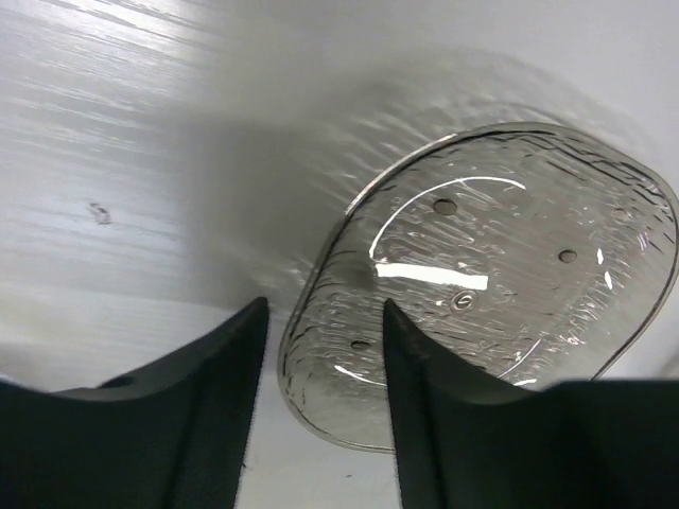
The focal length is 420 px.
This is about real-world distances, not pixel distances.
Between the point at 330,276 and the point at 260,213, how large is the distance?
0.107 ft

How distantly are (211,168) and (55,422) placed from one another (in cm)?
8.9

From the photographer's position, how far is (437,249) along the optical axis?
0.144 metres

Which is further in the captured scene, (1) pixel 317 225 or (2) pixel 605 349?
(2) pixel 605 349

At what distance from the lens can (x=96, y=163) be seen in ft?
0.373

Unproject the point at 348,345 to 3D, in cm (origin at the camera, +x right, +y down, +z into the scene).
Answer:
(0.3, 3.3, 16.1)

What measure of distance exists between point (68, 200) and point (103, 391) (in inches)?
2.92

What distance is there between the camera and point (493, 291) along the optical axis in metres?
0.158

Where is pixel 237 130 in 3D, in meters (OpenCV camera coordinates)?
(-0.029, -0.036, 0.117)

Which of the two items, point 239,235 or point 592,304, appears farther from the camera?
point 592,304

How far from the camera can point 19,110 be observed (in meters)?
0.103

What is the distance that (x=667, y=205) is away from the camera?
16.4cm

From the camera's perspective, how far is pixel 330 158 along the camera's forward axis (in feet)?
0.415

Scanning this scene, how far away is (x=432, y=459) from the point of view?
66mm

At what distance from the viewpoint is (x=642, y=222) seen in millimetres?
161

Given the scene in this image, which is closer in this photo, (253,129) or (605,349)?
(253,129)

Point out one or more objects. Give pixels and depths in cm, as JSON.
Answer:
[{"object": "grey dish", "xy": [499, 265], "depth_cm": 15.2}]

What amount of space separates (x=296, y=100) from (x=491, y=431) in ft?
0.322
